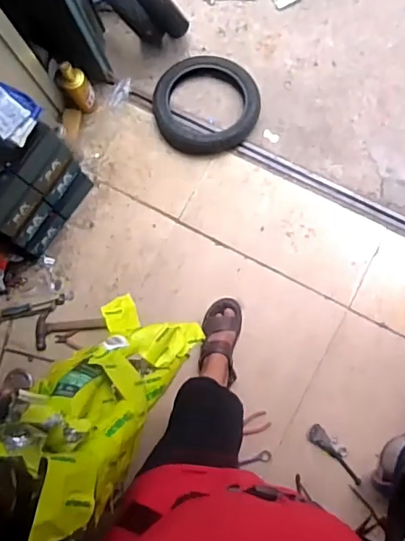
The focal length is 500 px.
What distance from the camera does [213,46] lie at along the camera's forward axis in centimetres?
174.6

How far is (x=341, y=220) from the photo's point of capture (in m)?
1.560

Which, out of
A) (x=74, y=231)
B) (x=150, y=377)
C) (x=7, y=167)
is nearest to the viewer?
(x=150, y=377)

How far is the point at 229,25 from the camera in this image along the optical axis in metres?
1.773

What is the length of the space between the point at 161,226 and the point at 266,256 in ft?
1.145

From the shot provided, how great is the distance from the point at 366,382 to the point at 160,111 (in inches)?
42.11

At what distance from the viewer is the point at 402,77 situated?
169.2cm

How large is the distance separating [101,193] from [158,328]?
89.3 cm

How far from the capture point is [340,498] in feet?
4.648

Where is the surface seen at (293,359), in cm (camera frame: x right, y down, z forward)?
(27.4, 26.9, 150.1)

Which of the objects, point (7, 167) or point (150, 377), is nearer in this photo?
point (150, 377)

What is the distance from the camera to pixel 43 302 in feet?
5.086

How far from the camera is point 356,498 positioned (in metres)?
1.415

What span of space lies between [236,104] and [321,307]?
0.723 m

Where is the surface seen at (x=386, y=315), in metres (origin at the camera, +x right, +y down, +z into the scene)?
(0.555, 0.134, 1.491)

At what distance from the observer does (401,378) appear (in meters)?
1.465

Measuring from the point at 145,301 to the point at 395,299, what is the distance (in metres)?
0.764

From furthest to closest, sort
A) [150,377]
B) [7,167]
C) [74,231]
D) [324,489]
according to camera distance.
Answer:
[74,231] → [324,489] → [7,167] → [150,377]

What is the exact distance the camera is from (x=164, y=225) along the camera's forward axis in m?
1.582

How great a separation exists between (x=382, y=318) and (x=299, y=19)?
1089 millimetres

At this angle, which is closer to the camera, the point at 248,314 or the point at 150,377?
the point at 150,377

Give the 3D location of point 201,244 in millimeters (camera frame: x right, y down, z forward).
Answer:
(-2, -80, 1547)

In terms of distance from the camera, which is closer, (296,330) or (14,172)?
(14,172)
